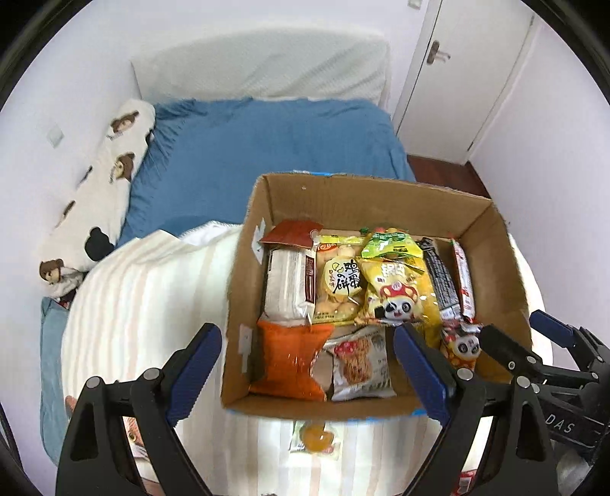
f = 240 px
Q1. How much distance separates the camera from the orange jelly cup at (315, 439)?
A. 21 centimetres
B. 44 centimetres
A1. A

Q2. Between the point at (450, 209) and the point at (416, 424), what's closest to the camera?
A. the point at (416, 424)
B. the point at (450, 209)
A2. A

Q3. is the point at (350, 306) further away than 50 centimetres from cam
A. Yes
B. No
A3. B

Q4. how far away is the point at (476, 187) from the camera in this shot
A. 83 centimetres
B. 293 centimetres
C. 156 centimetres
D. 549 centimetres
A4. C

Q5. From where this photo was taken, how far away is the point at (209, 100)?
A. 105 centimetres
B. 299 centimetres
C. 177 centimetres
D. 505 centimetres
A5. A

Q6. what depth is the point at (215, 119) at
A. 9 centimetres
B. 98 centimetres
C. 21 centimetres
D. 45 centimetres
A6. B

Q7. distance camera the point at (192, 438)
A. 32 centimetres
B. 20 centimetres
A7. B

